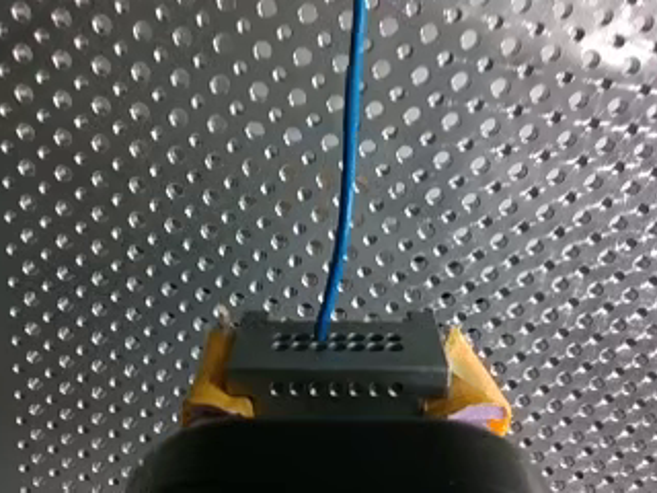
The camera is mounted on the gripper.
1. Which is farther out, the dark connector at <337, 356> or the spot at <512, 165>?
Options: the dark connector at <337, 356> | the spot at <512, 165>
the spot at <512, 165>
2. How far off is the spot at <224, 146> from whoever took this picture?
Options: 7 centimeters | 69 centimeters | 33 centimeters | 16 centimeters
33 centimeters
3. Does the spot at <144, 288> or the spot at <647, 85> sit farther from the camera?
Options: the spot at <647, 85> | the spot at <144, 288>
the spot at <144, 288>
